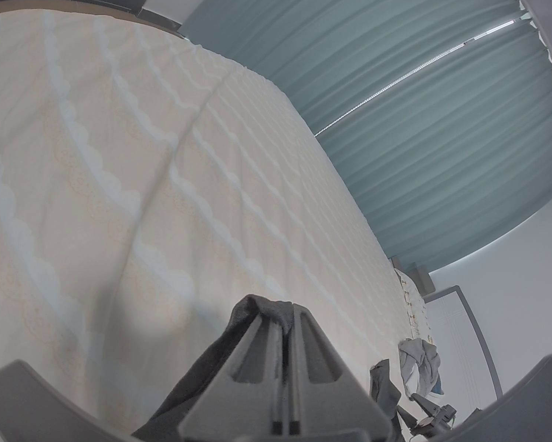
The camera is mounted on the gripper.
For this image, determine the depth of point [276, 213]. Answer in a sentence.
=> That's 12.1 inches.
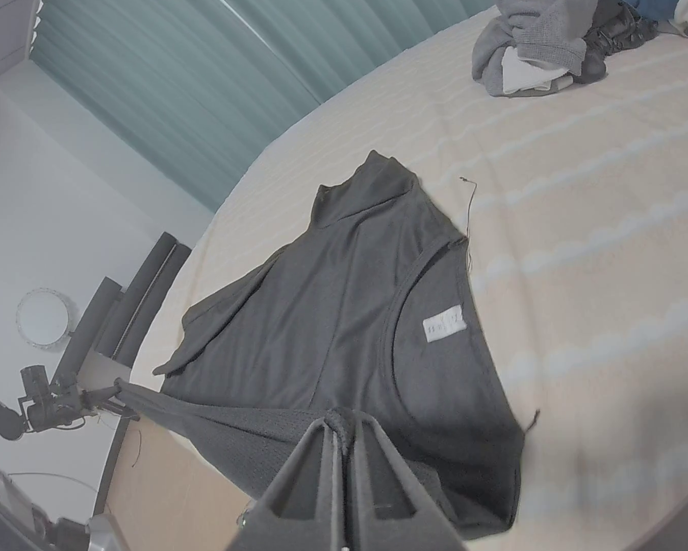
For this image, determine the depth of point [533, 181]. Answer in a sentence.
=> That's 8.3 inches.
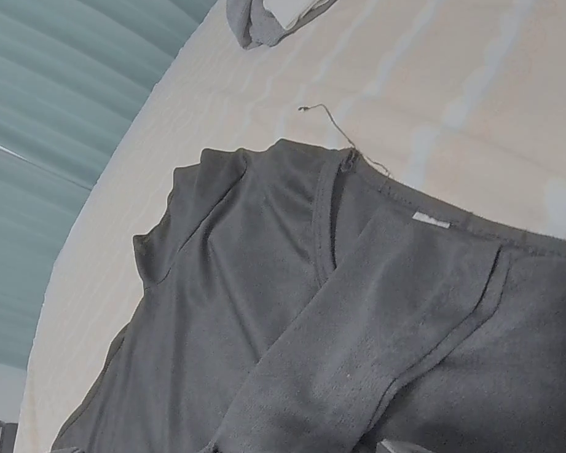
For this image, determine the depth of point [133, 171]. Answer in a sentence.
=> That's 27.8 inches.
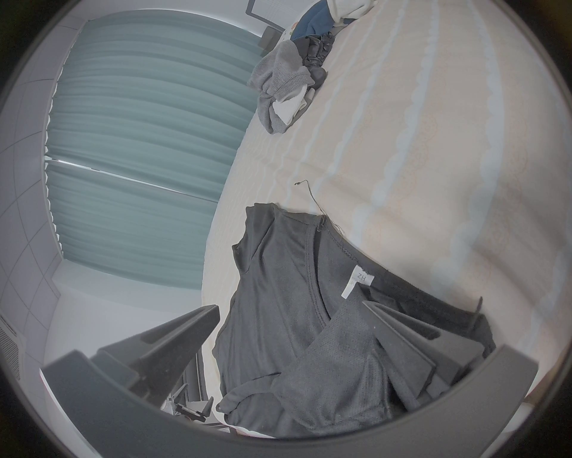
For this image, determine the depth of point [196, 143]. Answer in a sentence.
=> That's 48.0 inches.
